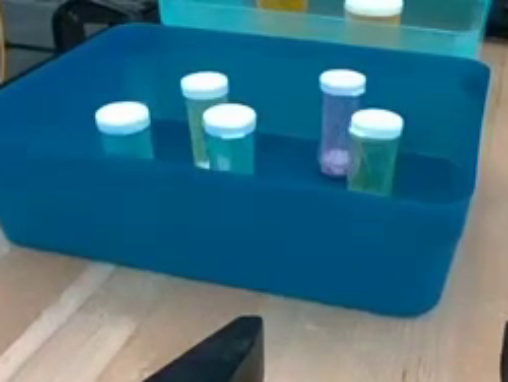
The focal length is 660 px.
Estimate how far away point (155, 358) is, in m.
0.290
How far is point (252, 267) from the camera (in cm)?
31.8
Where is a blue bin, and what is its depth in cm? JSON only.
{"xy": [271, 232], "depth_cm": 30.0}
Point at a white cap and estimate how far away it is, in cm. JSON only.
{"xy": [122, 118], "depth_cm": 33.8}
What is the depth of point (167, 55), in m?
0.463
